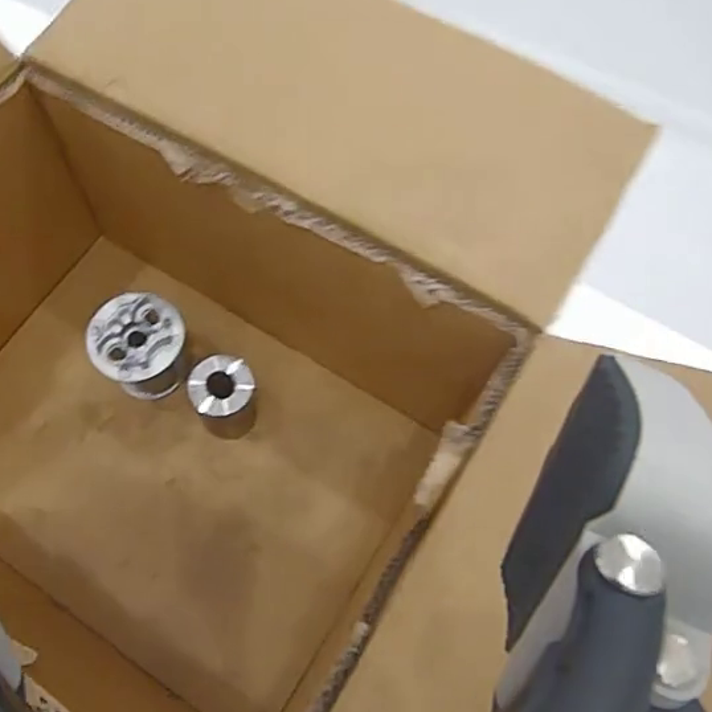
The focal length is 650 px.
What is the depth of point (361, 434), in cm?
42.0
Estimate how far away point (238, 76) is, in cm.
32.8
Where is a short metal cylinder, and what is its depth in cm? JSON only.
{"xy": [221, 389], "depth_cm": 39.7}
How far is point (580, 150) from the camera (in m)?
0.304
